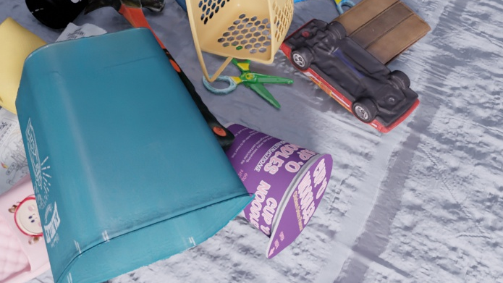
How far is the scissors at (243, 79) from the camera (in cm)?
91.2
